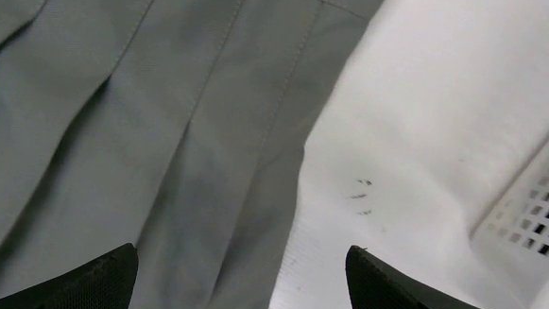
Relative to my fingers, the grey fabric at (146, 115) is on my left.
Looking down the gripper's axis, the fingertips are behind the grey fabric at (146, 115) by 10.4 cm.
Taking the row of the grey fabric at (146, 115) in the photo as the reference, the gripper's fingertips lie below it.
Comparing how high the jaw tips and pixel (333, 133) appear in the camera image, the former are lower.
